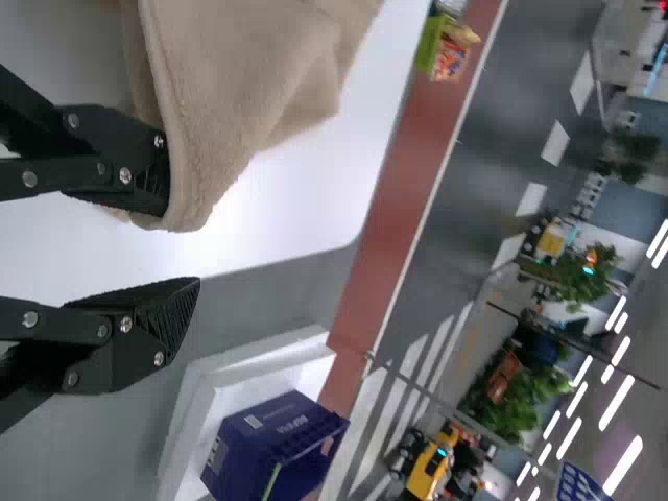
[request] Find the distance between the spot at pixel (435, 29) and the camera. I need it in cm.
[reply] Roughly 179.8cm
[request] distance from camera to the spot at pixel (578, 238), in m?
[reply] Roughly 12.725m
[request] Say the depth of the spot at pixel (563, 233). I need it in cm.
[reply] Roughly 791.4cm
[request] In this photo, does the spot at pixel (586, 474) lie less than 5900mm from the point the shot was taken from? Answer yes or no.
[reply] Yes
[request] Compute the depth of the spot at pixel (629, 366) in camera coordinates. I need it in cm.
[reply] Roughly 785.9cm
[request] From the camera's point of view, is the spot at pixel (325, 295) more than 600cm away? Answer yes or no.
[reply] No
